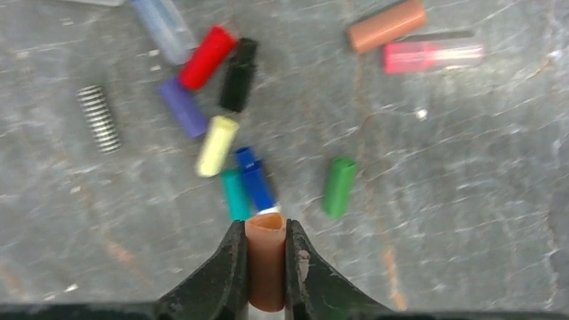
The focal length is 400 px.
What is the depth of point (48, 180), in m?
0.241
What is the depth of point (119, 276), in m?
0.269
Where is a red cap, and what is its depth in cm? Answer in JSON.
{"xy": [219, 43], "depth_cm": 18.0}
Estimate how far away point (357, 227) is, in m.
0.223
